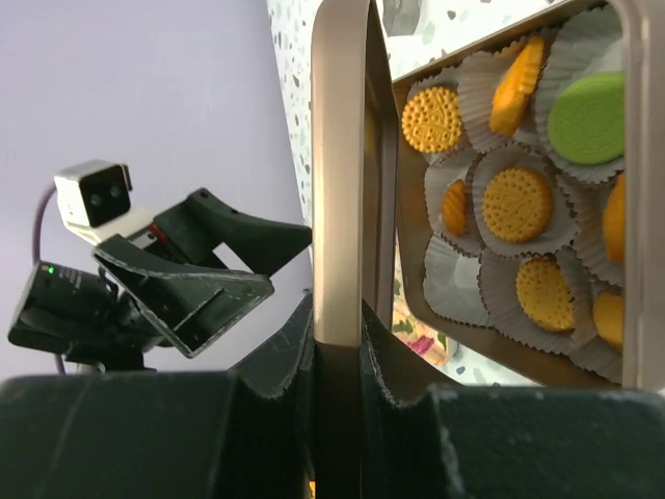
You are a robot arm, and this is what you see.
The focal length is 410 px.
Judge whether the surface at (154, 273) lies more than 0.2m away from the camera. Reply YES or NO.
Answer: YES
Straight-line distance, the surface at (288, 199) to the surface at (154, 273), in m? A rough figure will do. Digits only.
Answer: 0.55
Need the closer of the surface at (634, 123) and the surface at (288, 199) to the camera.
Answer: surface at (634, 123)
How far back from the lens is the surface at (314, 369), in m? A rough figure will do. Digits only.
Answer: 0.10
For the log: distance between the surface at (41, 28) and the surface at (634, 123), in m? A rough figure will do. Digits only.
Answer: 0.80
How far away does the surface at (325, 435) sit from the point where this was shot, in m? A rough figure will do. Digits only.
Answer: 0.09
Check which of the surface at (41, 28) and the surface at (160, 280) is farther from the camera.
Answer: surface at (41, 28)
